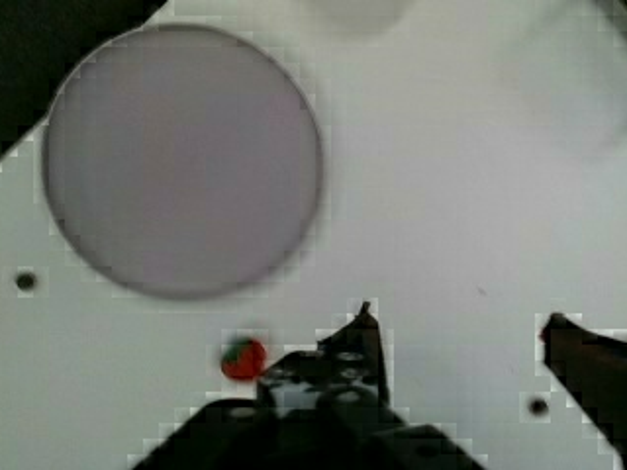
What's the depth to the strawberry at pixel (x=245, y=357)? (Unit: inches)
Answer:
21.5 in
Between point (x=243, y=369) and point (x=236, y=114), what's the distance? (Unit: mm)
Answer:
226 mm
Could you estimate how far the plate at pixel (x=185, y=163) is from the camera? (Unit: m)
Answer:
0.538 m
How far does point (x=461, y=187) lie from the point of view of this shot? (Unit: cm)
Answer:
54.5 cm
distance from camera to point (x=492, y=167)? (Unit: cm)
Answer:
54.5 cm
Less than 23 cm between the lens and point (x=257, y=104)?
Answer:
no
